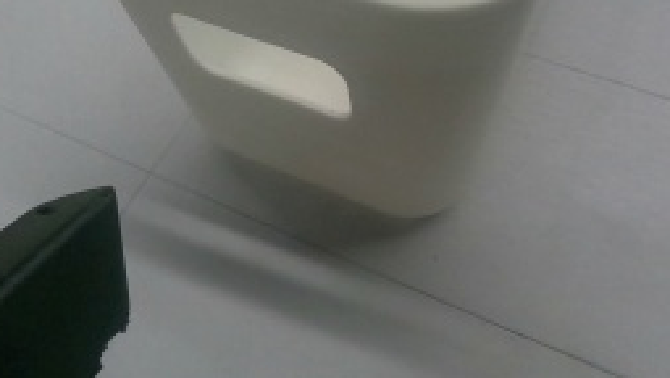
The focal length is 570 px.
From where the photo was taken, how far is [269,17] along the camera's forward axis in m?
0.099

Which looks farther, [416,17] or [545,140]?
[545,140]

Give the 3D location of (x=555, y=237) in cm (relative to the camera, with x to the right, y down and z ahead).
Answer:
(6.5, 1.4, 16.7)

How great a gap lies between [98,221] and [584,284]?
13.2 cm

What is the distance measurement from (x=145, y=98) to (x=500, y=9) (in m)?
0.147

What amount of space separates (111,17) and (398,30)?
16.8 centimetres

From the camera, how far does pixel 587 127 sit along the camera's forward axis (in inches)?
7.17

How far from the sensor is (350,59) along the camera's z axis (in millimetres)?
99

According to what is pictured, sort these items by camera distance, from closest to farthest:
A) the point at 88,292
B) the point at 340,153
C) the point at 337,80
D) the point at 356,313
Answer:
1. the point at 88,292
2. the point at 340,153
3. the point at 356,313
4. the point at 337,80

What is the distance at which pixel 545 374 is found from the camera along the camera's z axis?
151 mm

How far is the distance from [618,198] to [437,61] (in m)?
0.107

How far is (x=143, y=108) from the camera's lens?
0.650 ft

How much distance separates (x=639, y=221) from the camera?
167mm

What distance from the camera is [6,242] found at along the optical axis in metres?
0.074

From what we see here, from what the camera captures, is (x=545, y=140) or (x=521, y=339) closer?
(x=521, y=339)

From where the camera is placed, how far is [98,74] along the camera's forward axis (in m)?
0.206

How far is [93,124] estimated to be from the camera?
197mm

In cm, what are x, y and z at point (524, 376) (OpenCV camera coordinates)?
(5.0, 5.0, 15.1)

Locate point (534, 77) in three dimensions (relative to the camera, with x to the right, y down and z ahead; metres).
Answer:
(0.068, -0.038, 0.192)

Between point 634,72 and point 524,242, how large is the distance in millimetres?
76

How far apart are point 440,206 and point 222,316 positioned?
0.227 feet

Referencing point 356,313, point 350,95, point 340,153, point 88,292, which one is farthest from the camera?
point 356,313
